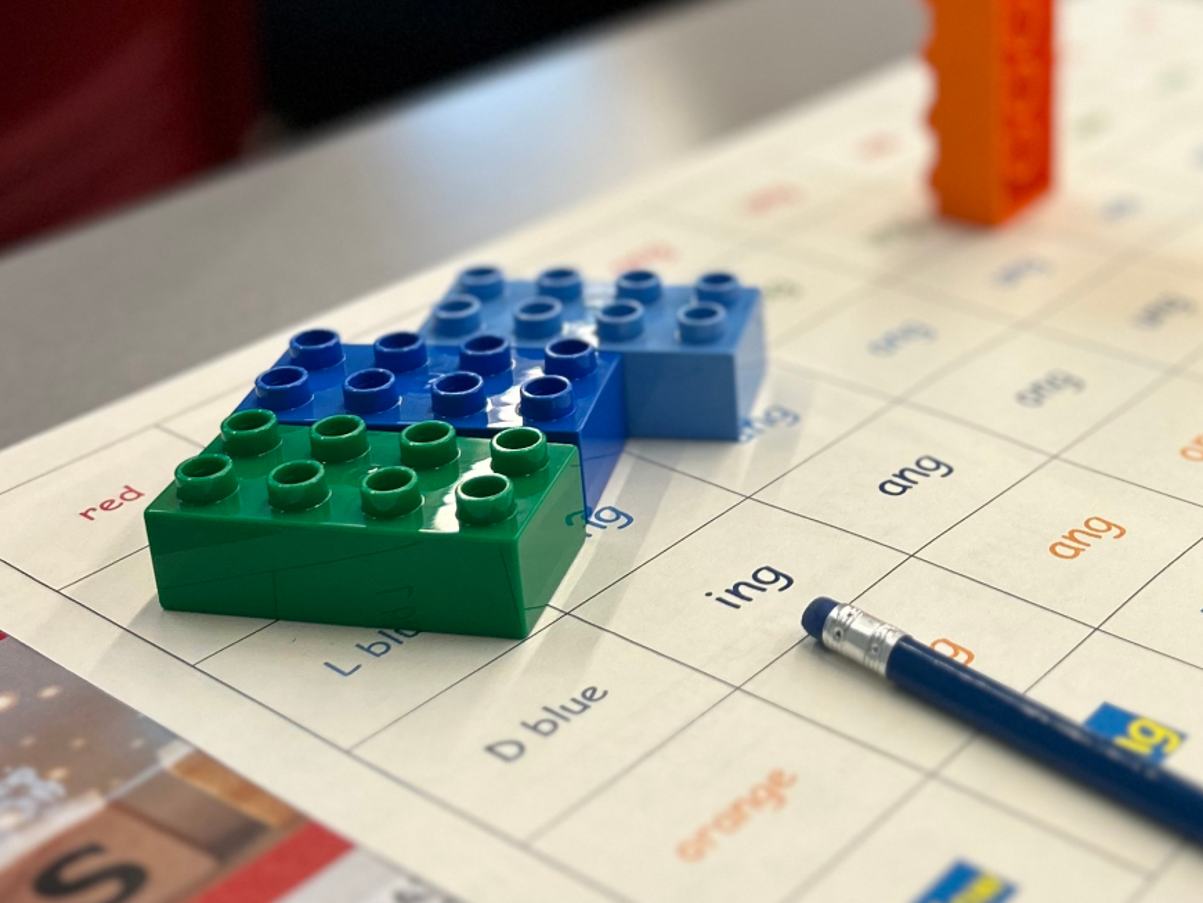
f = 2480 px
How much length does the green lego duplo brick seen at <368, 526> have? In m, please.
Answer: 0.066 meters
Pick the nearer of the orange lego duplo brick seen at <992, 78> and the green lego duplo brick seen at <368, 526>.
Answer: the green lego duplo brick
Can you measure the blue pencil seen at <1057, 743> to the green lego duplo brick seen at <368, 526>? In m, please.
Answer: 0.108 meters
